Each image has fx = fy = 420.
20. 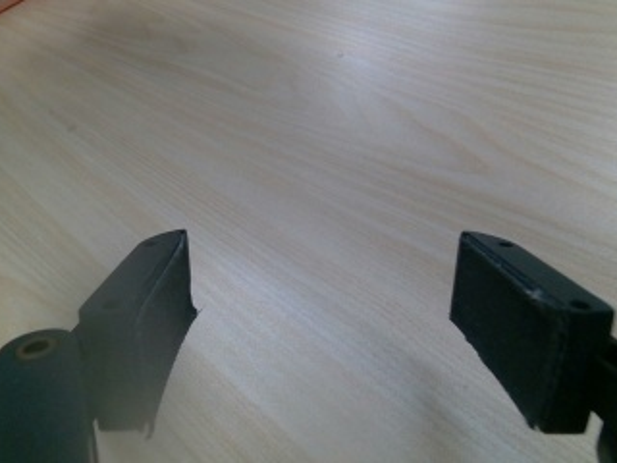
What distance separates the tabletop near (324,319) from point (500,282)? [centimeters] 7.8 centimetres
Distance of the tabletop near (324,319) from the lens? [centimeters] 15.1 centimetres
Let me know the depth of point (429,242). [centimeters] 16.5 centimetres
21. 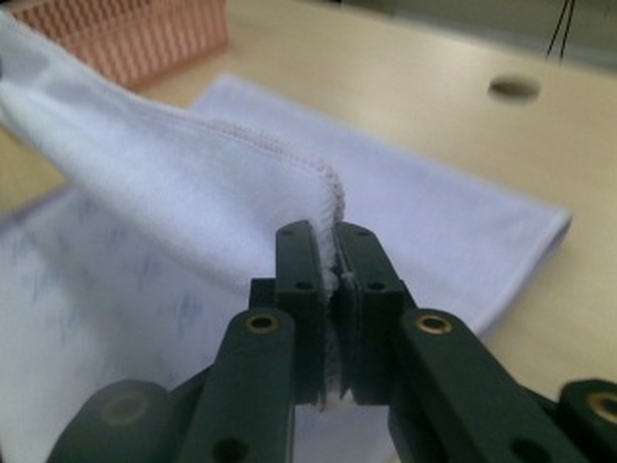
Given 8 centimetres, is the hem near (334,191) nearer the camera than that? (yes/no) No
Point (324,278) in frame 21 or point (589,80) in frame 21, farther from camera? Point (589,80) in frame 21
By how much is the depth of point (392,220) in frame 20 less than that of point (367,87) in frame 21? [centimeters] 30.1 centimetres
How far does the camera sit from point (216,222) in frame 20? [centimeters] 18.3 centimetres
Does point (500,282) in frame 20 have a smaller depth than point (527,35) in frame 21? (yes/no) Yes
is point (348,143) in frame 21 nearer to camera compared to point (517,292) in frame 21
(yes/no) No
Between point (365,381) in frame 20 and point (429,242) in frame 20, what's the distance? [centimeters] 5.9 centimetres
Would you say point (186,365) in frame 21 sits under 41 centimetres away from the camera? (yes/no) Yes
